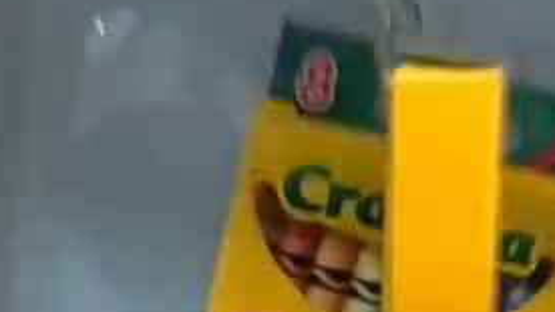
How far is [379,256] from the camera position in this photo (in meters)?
0.130

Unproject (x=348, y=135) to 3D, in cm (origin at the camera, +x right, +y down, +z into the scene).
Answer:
(1.4, -0.4, 13.0)

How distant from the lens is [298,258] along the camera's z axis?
133mm

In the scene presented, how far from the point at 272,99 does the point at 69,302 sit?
63mm

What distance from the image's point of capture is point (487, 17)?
0.126m

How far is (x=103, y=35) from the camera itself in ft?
0.449

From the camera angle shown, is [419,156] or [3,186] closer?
[419,156]

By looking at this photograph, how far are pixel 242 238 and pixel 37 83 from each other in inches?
1.97

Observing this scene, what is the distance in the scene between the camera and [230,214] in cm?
13.5

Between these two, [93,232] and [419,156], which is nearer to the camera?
[419,156]

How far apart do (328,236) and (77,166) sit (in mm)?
53

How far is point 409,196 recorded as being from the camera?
0.063 metres

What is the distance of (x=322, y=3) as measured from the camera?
0.131m

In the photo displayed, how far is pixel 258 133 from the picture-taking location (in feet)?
0.435

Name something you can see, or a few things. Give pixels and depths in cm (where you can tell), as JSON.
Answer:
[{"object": "clear plastic bin", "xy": [33, 178]}, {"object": "yellow crayon box", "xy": [447, 310], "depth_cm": 6.3}]

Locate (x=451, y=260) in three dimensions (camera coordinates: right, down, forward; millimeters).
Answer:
(17, 10, 62)

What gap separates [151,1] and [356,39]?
0.040 meters
